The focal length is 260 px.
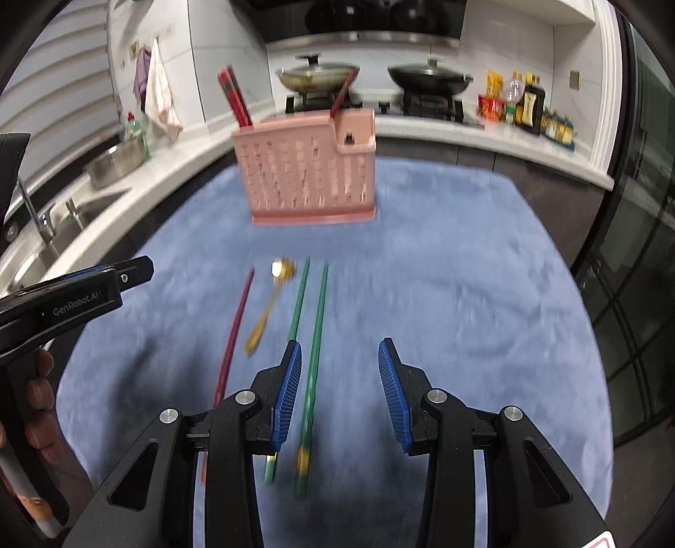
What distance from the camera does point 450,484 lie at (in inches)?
1.71

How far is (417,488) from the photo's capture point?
139 millimetres

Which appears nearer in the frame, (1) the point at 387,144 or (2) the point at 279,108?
(1) the point at 387,144

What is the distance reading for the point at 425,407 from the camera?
0.242 ft

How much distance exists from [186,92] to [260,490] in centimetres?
103.9

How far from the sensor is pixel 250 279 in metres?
0.295

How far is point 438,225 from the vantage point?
347 mm

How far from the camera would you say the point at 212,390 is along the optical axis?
203mm

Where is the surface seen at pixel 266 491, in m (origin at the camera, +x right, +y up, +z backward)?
(-0.054, -0.155, -0.143)

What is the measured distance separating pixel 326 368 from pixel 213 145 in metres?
0.692

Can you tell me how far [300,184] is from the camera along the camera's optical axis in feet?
1.058

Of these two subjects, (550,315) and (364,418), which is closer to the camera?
(364,418)

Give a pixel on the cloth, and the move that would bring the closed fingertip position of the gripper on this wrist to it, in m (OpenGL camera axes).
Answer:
(443,295), offset (0.109, 0.024, -0.132)

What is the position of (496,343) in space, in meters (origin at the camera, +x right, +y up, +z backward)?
(0.151, -0.057, -0.214)

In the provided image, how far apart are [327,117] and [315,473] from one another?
0.364m

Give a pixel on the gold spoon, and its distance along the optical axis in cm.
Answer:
(259, 332), 24.2 cm

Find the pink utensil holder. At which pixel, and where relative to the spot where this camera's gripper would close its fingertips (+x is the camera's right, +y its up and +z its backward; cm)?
[307, 177], offset (-4.2, 17.3, -18.7)

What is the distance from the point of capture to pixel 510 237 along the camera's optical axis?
324 mm

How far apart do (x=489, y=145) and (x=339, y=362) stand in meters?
0.731

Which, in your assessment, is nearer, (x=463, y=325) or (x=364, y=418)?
(x=364, y=418)

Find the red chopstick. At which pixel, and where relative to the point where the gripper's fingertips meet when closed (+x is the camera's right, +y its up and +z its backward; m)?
[236,324], offset (-0.105, -0.005, -0.121)
